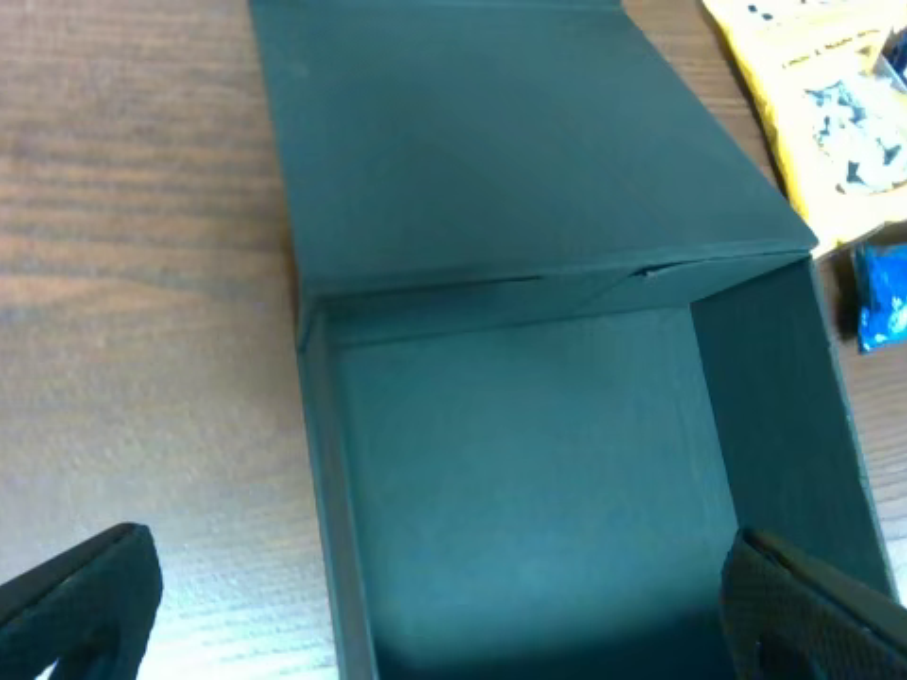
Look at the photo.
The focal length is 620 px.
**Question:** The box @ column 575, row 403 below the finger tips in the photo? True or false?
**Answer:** False.

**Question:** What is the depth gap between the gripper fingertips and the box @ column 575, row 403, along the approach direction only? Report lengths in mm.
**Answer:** 177 mm.

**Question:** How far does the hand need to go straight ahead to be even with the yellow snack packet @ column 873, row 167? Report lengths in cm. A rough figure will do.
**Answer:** 26 cm.

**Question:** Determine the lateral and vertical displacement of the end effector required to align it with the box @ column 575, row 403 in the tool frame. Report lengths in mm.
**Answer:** 66 mm to the right, 82 mm down.

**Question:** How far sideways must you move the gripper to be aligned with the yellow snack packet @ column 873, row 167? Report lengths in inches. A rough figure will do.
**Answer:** 9 in to the right.

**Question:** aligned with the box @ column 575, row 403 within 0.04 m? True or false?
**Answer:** False.

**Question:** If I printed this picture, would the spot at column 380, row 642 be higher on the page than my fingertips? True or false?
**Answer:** False.

